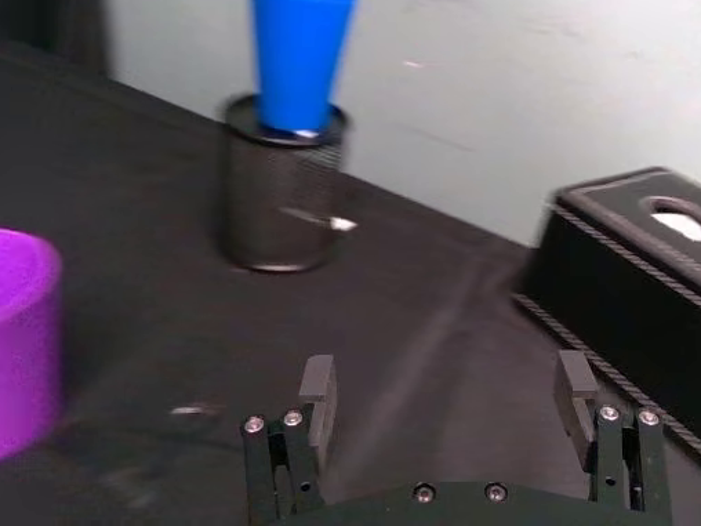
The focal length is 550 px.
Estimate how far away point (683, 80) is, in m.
0.58
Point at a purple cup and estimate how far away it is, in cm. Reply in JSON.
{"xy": [6, 341], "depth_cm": 18.8}
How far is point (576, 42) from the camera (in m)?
0.62
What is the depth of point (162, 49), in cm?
93.8
